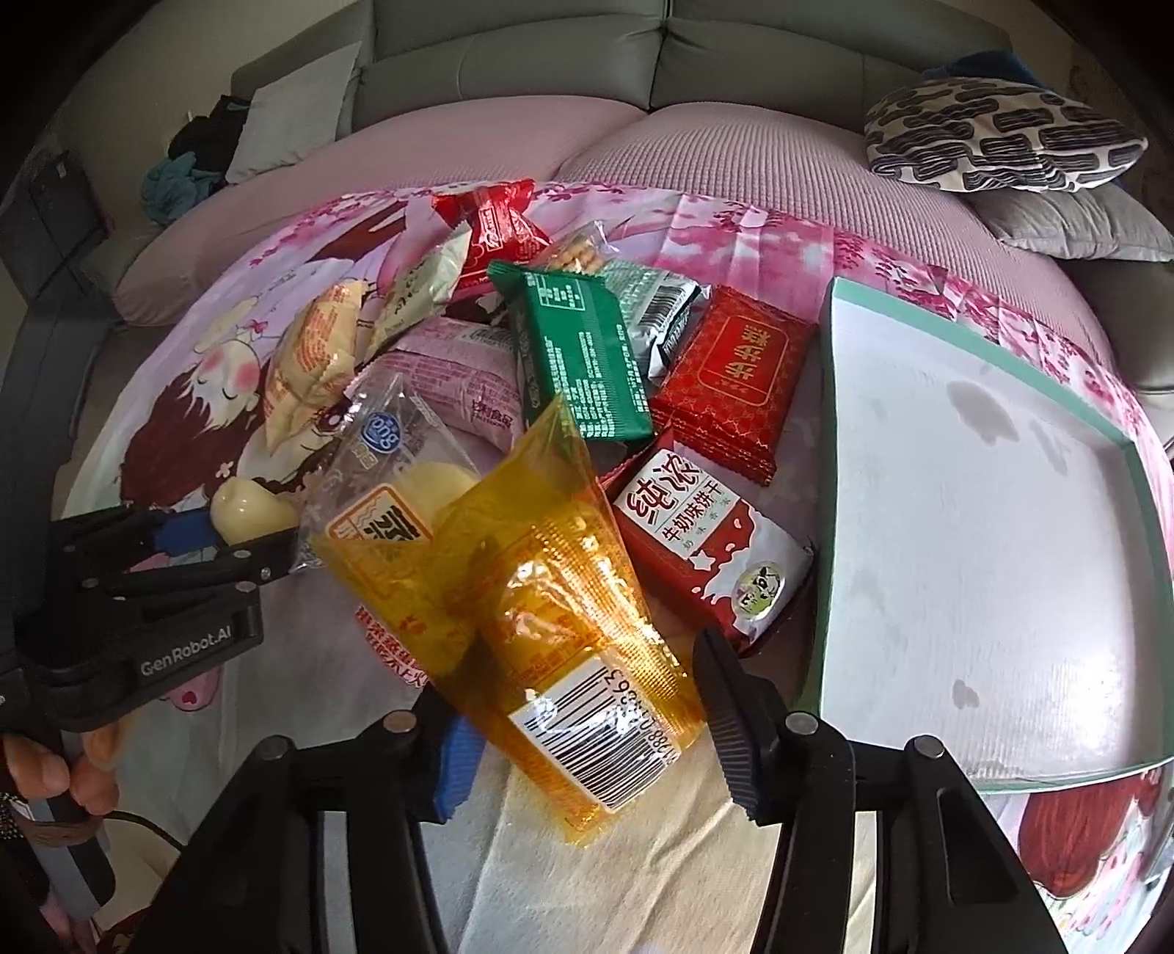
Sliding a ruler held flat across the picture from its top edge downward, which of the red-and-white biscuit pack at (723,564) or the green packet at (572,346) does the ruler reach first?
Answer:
the green packet
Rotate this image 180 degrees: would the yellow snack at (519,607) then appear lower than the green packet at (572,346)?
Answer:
no
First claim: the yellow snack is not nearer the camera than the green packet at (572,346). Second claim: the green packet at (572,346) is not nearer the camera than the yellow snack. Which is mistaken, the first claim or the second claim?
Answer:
the first claim
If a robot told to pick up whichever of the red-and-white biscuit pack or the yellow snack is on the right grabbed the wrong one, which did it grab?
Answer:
the yellow snack
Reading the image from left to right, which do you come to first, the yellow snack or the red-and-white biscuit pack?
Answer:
the yellow snack
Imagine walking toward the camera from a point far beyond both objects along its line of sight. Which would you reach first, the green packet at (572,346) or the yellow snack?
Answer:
the green packet
